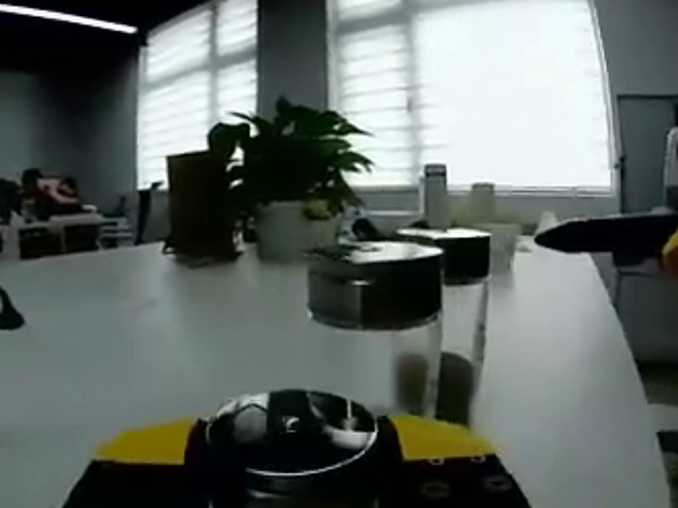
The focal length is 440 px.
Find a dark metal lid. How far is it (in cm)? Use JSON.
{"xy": [367, 285], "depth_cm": 15.3}
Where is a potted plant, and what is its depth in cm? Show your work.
Location: (289, 162)
Edge pixels: (233, 200), (354, 152)
Size in pixels = sqrt((354 - 233)^2 + (200 - 152)^2) = 130 px
Actual size ≈ 29.4 cm
Depth = focal length * actual size / size in pixels = 440 * 29.4 / 130 = 99.5 cm
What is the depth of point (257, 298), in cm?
61.0
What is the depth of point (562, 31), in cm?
186.7
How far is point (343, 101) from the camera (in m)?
2.782
